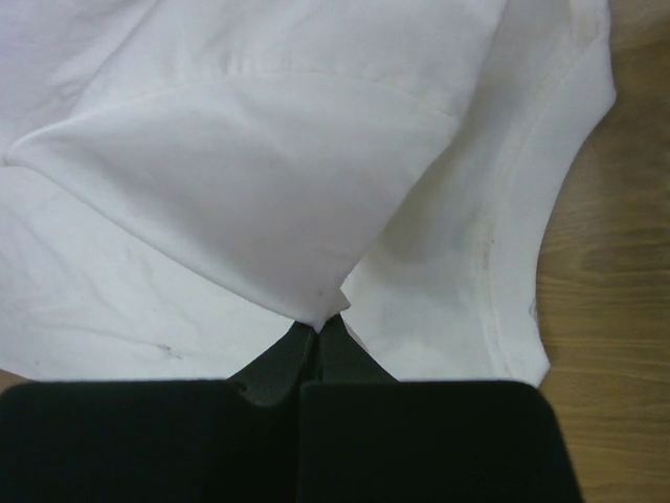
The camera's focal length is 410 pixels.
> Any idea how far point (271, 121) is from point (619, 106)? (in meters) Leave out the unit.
0.144
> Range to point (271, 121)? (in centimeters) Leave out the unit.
19.1
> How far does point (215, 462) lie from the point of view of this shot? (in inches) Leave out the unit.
1.4
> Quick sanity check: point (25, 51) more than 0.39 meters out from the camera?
Nope
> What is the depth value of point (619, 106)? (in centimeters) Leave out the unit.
15.8
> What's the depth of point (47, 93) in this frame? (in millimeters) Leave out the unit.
259
